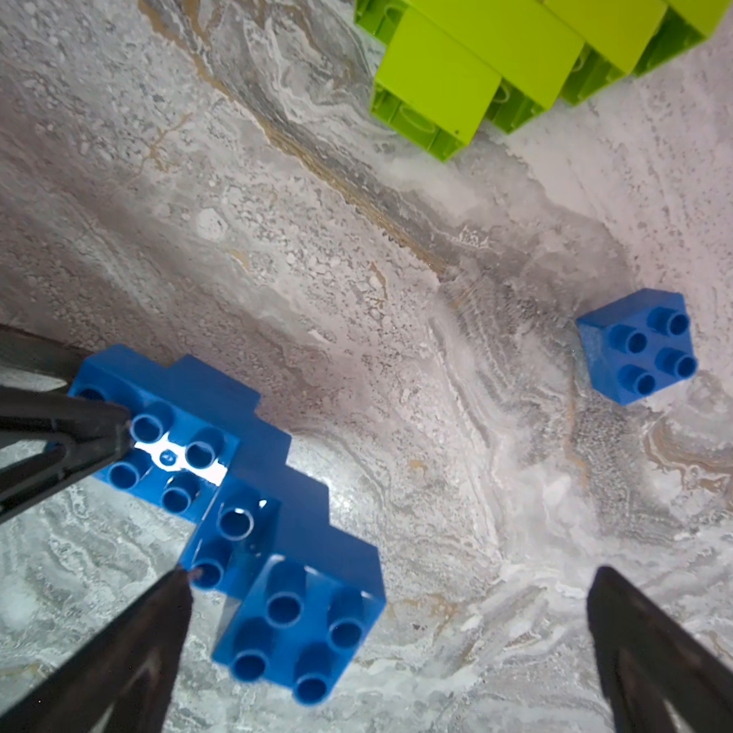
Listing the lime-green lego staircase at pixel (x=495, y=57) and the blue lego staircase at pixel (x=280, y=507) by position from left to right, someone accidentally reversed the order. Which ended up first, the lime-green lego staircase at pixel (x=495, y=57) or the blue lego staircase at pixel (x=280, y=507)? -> the lime-green lego staircase
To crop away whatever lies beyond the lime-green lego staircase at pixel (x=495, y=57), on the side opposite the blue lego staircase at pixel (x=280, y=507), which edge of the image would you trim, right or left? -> right
